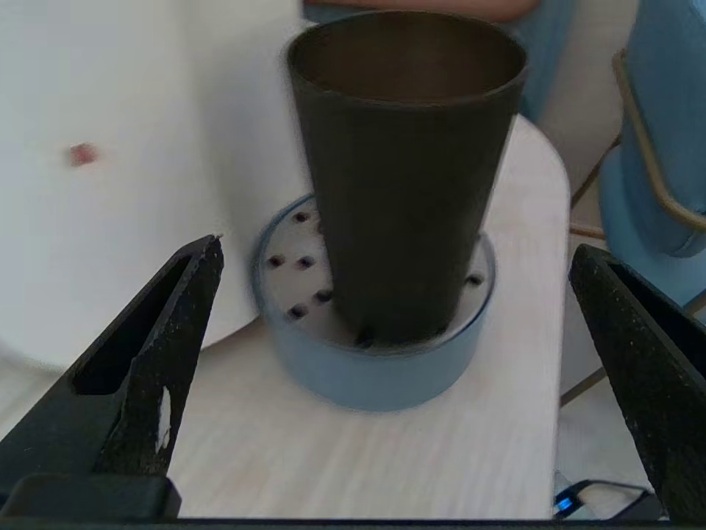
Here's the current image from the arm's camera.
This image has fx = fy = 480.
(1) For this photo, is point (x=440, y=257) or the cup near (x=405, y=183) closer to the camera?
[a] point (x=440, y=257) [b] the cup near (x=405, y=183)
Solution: [b]
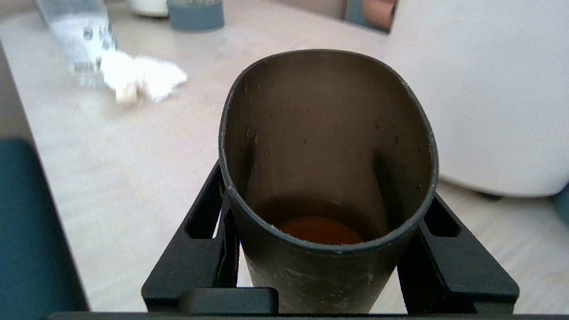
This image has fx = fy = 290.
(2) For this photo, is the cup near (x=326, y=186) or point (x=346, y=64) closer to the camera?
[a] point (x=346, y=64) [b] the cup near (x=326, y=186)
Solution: [a]
